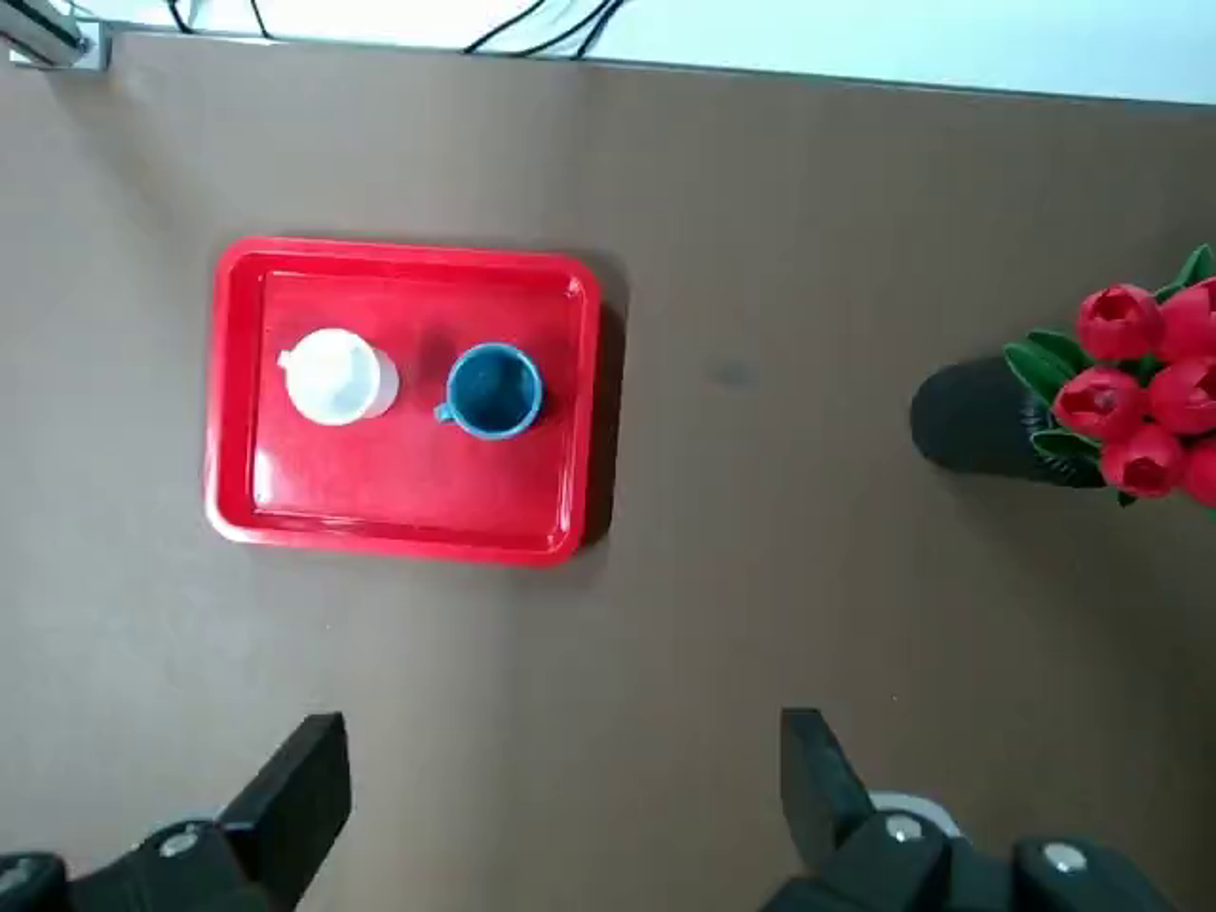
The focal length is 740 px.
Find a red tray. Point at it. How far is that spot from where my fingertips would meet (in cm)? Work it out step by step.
Where the fingertips would meet: at (570, 717), depth ≈ 15.6 cm
Red tray: at (399, 483), depth ≈ 66.0 cm
Forward = object depth − fingertip depth = 66.0 − 15.6 = 50.4 cm
Right of the fingertips ≈ -18.0 cm
Down from the fingertips ≈ -3.3 cm
Straight-line distance = √(forward² + right² + down²) = √(50.4² + (-18.0)² + (-3.3)²) = 53.6 cm
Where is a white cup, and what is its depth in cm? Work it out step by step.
Pixel: (344, 380)
Edge pixels: (288, 393), (389, 359)
Apparent size = √((389 − 288)² + (393 − 359)²) = 107 px
Real size ≈ 8.4 cm
Depth = focal length × real size ÷ apparent size = 740 × 8.4 ÷ 107 = 58.1 cm
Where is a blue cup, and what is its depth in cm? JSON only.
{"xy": [496, 390], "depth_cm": 64.9}
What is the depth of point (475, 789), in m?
0.669
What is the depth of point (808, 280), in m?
0.641
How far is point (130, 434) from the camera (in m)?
0.666
